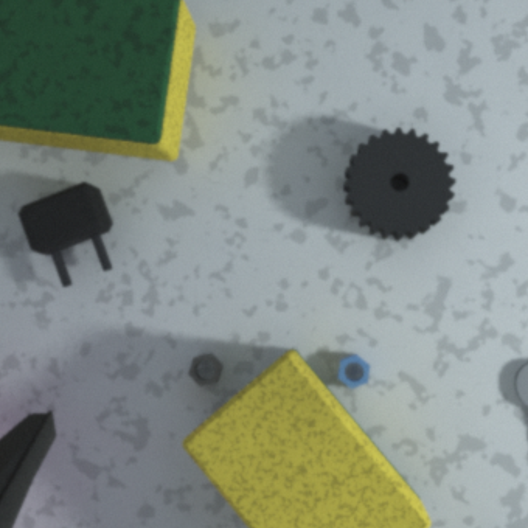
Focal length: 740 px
(1) does the sponge at pixel column 308, row 482 fall within 40 centimeters of gripper tips
True or false?
Solution: True
(2) From the jaws, how far left or right is the nut at pixel column 196, row 375? Answer in centimeters.
Solution: Left: 5.8 centimeters
(3) how far ahead along the gripper direction is the nut at pixel column 361, row 379
Answer in centimeters.
Solution: 18.1 centimeters
(4) How far is the nut at pixel column 196, row 375 beyond where the jaws currently end, along the gripper axis? Answer in centimeters.
Solution: 18.5 centimeters
(5) Using the camera on the wrist, should the hand be nudged up or down to point right at the spot at pixel column 460, row 90?
Solution: Up
(6) In a straight line, how far is the gear from the fingertips? Answer in centimeters.
Solution: 21.4 centimeters
